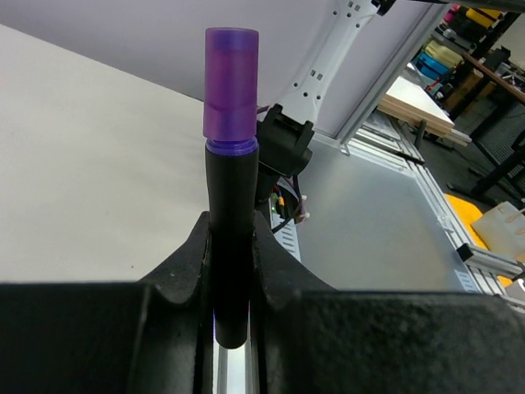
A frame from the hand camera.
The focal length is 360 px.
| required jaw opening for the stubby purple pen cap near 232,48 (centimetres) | 1.4 |
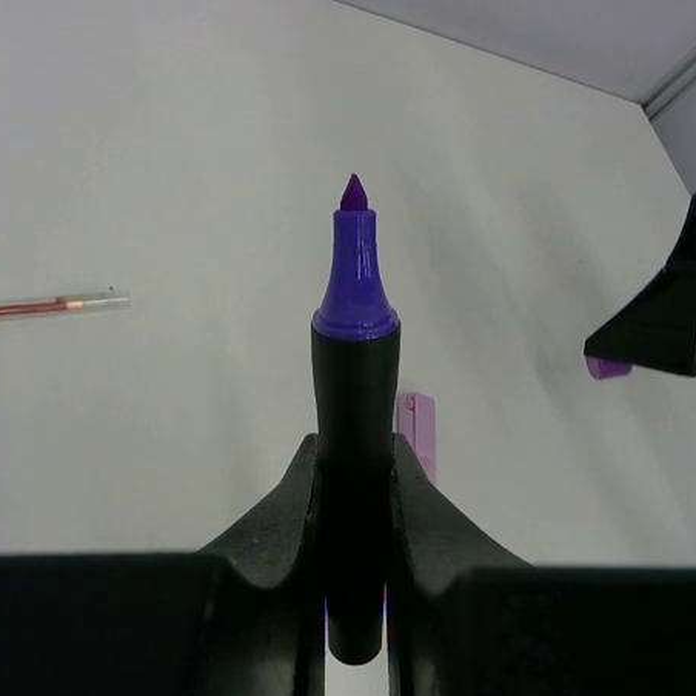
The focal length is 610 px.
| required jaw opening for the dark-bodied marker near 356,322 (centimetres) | 1.4 |
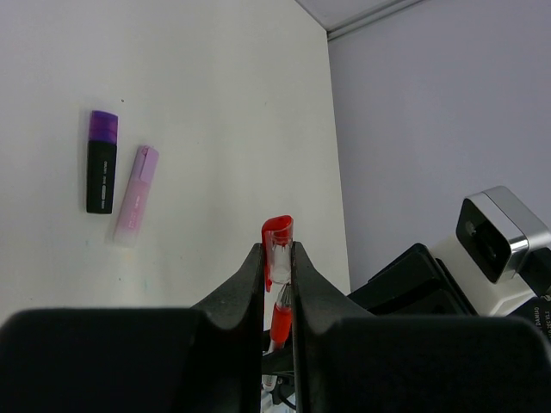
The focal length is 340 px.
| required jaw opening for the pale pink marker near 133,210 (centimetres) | 2.2 |
